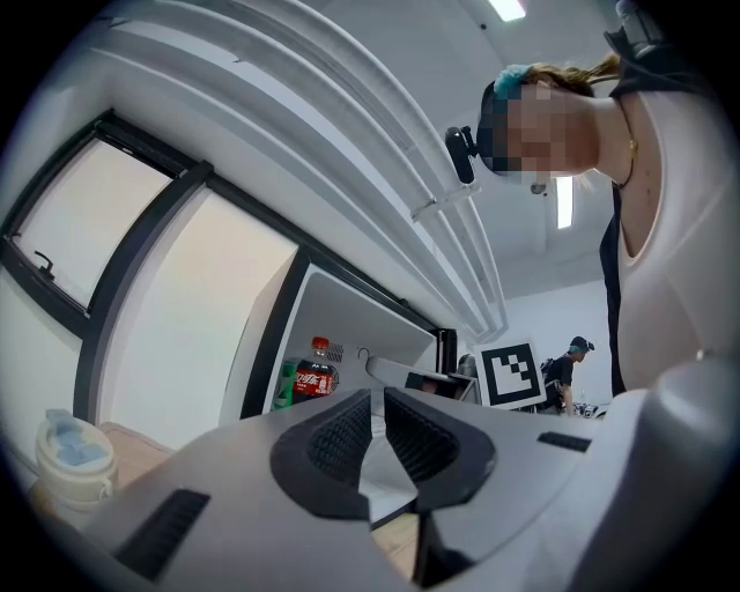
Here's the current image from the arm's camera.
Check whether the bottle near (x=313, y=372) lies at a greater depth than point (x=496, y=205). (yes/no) no
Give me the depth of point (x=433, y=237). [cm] It's roughly 112.0 centimetres from the lens.
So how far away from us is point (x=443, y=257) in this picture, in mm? Estimated at 1418 millimetres.
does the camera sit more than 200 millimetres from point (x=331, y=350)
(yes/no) yes
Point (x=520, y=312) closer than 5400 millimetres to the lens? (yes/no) yes
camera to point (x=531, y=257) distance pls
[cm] Maybe 243.2 centimetres.
